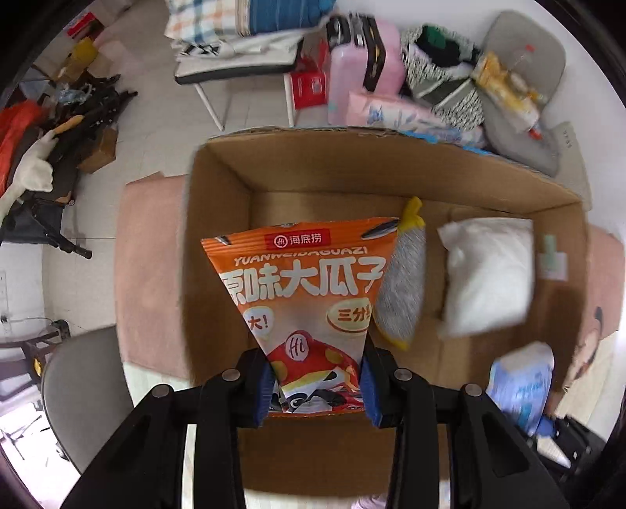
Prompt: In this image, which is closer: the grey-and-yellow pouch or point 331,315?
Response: point 331,315

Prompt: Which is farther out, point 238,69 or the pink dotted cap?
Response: I don't see a pink dotted cap.

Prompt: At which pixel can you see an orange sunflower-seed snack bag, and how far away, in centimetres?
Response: 301,290, 8 cm

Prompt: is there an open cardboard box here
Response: yes

